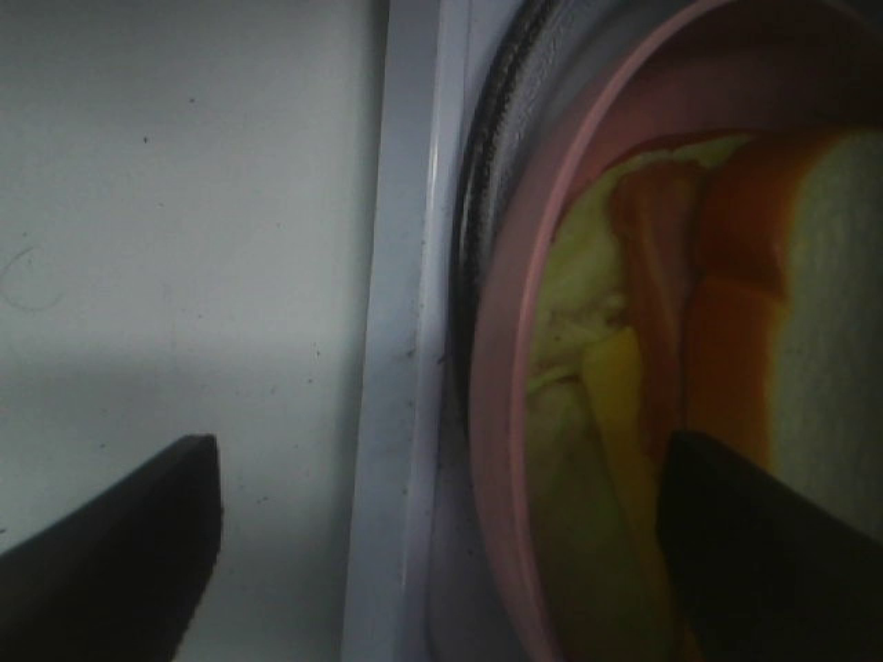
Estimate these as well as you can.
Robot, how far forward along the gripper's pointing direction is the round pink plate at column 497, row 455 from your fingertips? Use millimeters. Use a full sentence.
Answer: The forward distance from the fingertips along the approach axis to the round pink plate at column 497, row 455 is 15 millimeters.
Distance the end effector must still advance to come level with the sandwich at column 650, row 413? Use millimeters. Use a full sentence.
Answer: The gripper's remaining advance to be level with the sandwich at column 650, row 413 is 39 millimeters.
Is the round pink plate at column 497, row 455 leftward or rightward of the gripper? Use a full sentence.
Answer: With respect to the fingers, the round pink plate at column 497, row 455 is located on the right.
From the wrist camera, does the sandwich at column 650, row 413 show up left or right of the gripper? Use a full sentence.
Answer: Aligning the TCP with the sandwich at column 650, row 413 requires a shift to the right.
